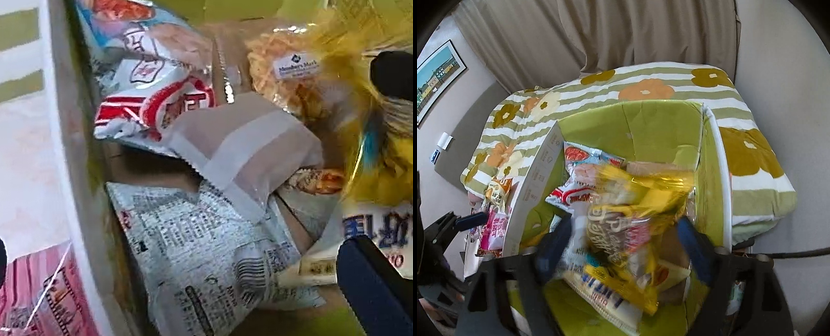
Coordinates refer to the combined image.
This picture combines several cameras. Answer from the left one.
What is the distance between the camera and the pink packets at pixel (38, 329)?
The camera is 16.9 cm from the pink packets at pixel (38, 329).

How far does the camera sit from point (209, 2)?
About 31.5 cm.

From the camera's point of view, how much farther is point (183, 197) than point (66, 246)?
My estimate is 3.4 cm.

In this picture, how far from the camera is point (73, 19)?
Maybe 22.6 cm.

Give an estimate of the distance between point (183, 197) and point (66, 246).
~6.8 cm

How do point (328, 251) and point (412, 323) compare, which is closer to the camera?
Point (412, 323), I think.

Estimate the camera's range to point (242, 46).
Estimated at 32.7 cm.

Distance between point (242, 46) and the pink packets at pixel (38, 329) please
Best guess: 26.7 cm.

